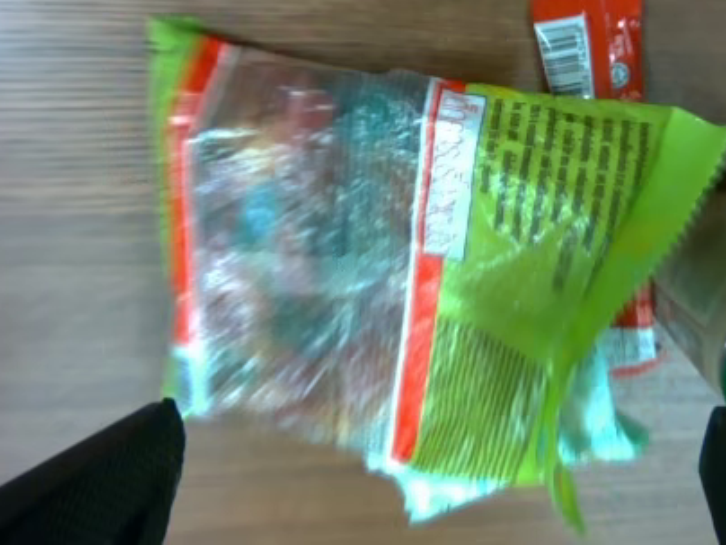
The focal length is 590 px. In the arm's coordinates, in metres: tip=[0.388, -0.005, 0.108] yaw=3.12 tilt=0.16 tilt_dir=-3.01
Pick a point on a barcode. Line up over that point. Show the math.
Barcode: at (561, 33)
Where the gripper would land: (401, 240)
Offset right in the picture ≈ 0.057 m
Offset up in the picture ≈ 0.050 m
Picture right, in the arm's axes = (cos(yaw), sin(yaw)) = (cos(3.12), sin(3.12)) = (-1.000, 0.022)
Picture up, in the arm's axes = (-sin(yaw), cos(yaw)) = (-0.022, -1.000)
Move = offset right × picture right + offset up × picture up = 0.057 × (-1.000, 0.022) + 0.050 × (-0.022, -1.000) = (-0.058, -0.049) m
Target = tip + move = (0.388, -0.005) + (-0.058, -0.049) = (0.330, -0.054) m
Length of the move = √((-0.058)² + (-0.049)²) = 0.076 m
Lined up to begin with (within 0.02 m)? 0.076 ≥ 0.02, so no
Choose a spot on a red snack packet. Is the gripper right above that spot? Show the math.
Red snack packet: at (588, 11)
Where the gripper would land: (401, 240)
Offset right in the picture ≈ 0.065 m
Offset up in the picture ≈ 0.057 m
Picture right, in the arm's axes = (cos(yaw), sin(yaw)) = (cos(3.12), sin(3.12)) = (-1.000, 0.022)
Picture up, in the arm's axes = (-sin(yaw), cos(yaw)) = (-0.022, -1.000)
Move = offset right × picture right + offset up × picture up = 0.065 × (-1.000, 0.022) + 0.057 × (-0.022, -1.000) = (-0.066, -0.056) m
Target = tip + move = (0.388, -0.005) + (-0.066, -0.056) = (0.322, -0.061) m
Length of the move = √((-0.066)² + (-0.056)²) = 0.087 m
Lined up (within 0.02 m)? 0.087 ≥ 0.02, so no
